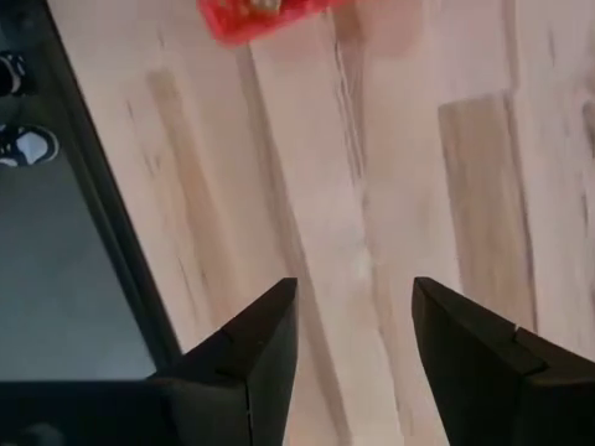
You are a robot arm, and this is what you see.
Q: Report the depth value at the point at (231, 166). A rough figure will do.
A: ~23 centimetres.
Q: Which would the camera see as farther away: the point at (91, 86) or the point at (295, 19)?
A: The point at (91, 86).
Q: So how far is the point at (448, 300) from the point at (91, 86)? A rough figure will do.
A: ~22 centimetres.
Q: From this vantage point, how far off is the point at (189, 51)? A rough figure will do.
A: ~21 centimetres.
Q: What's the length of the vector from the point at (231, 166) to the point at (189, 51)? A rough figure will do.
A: ~6 centimetres.
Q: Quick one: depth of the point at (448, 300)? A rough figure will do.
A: ~9 centimetres.
